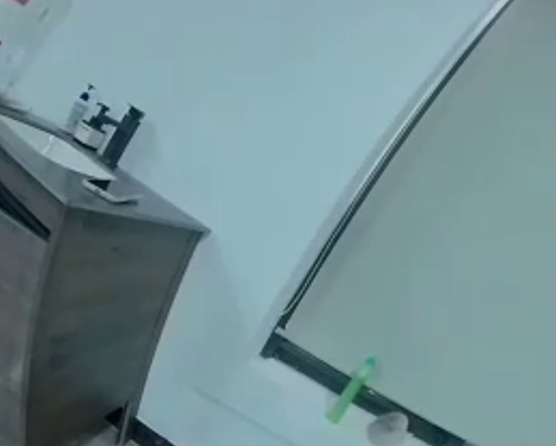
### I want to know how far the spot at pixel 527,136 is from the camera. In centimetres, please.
Depth: 95.4 centimetres.

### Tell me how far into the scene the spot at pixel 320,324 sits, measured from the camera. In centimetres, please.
Its depth is about 107.2 centimetres.

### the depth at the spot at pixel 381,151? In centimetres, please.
Roughly 101.6 centimetres.

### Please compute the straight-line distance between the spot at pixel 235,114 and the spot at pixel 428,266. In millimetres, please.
Straight line: 775 millimetres.

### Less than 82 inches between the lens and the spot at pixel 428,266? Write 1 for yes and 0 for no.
1

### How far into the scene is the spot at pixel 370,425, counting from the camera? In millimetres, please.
It's about 931 millimetres away.

